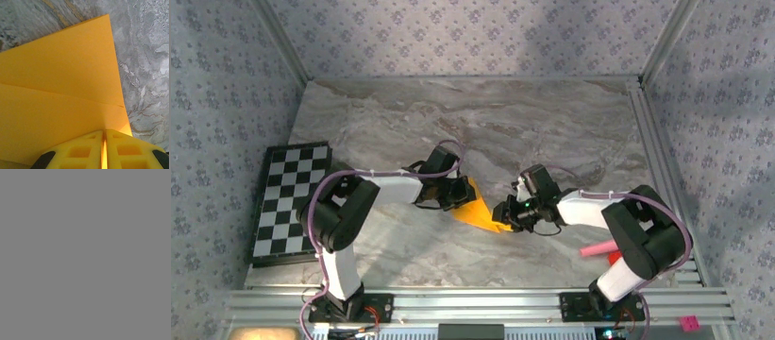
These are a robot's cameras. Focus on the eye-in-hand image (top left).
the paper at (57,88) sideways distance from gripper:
2 centimetres left
